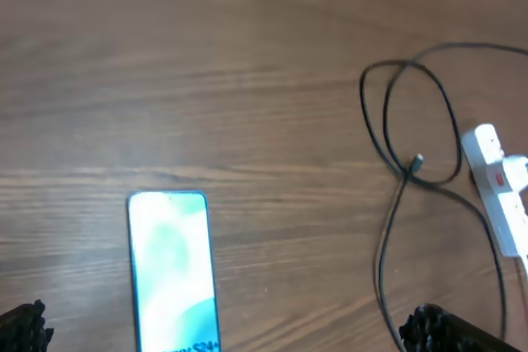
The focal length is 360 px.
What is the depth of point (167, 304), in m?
0.319
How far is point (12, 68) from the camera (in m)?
0.305
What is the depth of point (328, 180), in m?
0.430
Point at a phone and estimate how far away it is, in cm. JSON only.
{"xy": [179, 344], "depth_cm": 31.7}
